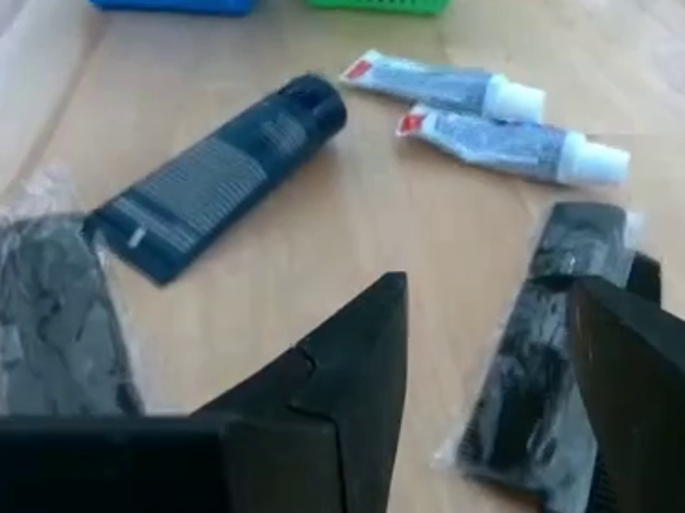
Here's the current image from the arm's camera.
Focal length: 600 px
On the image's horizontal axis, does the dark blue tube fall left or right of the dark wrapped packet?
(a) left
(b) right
(a) left

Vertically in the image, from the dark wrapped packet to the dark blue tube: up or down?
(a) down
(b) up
(b) up

